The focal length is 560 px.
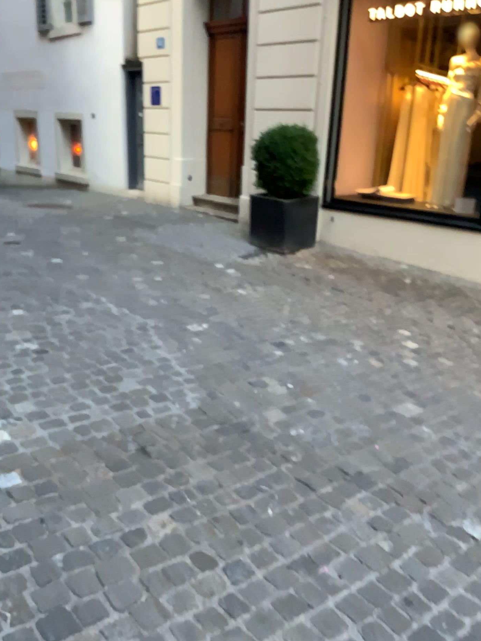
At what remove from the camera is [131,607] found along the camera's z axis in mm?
1598

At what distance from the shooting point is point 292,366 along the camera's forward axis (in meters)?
3.52

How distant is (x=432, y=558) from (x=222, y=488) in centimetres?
80

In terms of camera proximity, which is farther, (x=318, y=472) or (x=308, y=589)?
(x=318, y=472)

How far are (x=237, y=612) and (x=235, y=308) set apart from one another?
2.99 m

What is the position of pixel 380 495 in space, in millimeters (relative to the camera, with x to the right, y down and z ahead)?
(572, 716, 2288)

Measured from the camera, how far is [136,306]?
4.24 metres

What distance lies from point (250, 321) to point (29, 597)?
9.23ft

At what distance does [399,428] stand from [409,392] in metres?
0.53

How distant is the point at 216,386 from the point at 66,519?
4.31 feet

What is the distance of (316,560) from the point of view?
188 cm

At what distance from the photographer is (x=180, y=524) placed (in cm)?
197

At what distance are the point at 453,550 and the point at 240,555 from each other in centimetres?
78

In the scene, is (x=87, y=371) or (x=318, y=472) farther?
(x=87, y=371)

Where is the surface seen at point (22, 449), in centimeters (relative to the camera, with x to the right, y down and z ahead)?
(-89, 52, 228)

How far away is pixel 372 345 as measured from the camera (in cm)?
410

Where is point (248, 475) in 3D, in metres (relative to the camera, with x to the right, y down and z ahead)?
(0.03, 0.64, 2.31)

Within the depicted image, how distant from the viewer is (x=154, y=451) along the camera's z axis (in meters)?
2.39

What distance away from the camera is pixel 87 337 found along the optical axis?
3.53m

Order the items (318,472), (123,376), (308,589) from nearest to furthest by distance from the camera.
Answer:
1. (308,589)
2. (318,472)
3. (123,376)

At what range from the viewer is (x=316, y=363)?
361 centimetres

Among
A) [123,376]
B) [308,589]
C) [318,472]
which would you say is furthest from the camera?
[123,376]

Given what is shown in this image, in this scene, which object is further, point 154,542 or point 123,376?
point 123,376
